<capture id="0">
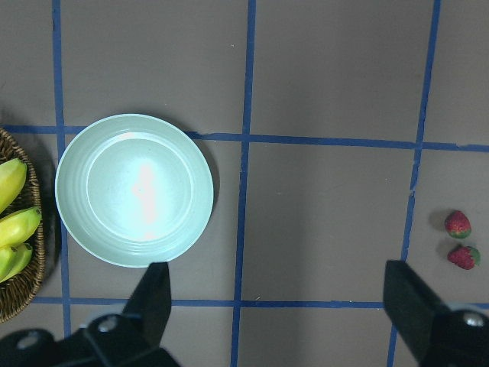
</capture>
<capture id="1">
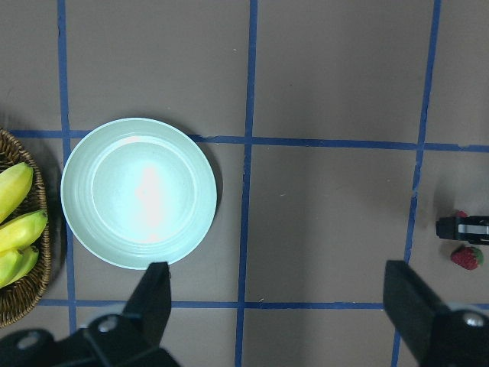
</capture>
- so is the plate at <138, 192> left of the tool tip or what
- yes
